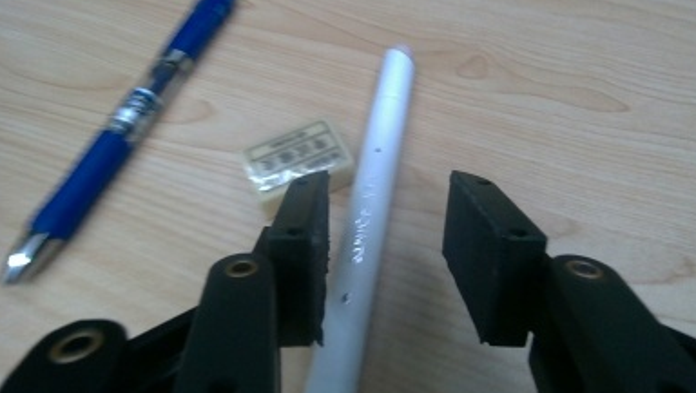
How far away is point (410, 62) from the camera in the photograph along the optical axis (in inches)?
5.88

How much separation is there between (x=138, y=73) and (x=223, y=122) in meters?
0.049

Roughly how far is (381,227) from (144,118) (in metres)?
0.094

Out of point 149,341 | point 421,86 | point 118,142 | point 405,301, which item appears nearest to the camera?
point 149,341

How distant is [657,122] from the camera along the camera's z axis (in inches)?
5.59

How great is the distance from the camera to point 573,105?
0.481ft

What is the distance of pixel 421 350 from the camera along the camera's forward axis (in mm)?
107

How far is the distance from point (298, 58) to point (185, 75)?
0.046 metres

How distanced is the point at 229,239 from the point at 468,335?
76mm

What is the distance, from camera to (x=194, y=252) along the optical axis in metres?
0.123

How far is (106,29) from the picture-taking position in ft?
0.581

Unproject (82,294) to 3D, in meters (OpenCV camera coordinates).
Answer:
(-0.079, 0.029, 0.117)

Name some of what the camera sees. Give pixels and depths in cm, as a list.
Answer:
- small pale eraser (296, 156): 12.5 cm
- blue pen (138, 116): 14.0 cm
- white pen (377, 171): 12.4 cm

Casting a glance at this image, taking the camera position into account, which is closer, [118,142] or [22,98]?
[118,142]

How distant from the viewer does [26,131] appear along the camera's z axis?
149mm

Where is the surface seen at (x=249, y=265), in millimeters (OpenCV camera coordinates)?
(-17, 12, 70)

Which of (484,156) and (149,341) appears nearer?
(149,341)

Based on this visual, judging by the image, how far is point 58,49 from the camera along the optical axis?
0.563 feet
